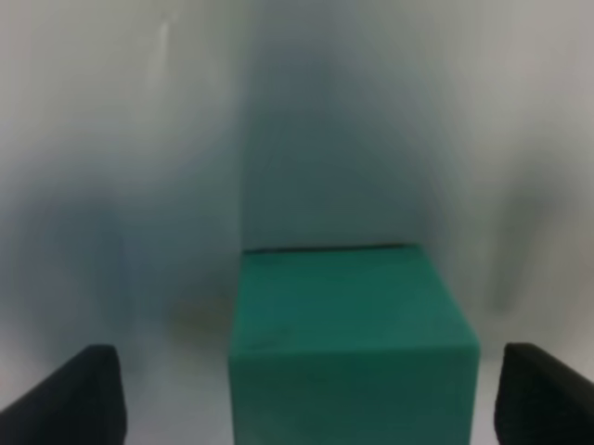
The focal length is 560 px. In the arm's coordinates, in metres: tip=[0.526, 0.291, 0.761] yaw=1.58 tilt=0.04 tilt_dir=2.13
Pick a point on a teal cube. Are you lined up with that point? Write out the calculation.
Teal cube: at (348, 343)
Where the gripper would land: (317, 363)
Gap right in the image ~ 0.003 m
Gap up in the image ~ 0.021 m
Image right, in the arm's axes = (cos(yaw), sin(yaw)) = (cos(1.58), sin(1.58)) = (-0.009, 1.000)
Image up, in the arm's axes = (-sin(yaw), cos(yaw)) = (-1.000, -0.009)
Move = gap right * image right + gap up * image up = 0.003 * (-0.009, 1.000) + 0.021 * (-1.000, -0.009) = (-0.021, 0.003) m
Target = tip + move = (0.526, 0.291) + (-0.021, 0.003) = (0.505, 0.294) m
Distance to move = sqrt((-0.021)**2 + 0.003**2) = 0.021 m
Lined up (within 0.02 m)? 0.021 >= 0.02, so no
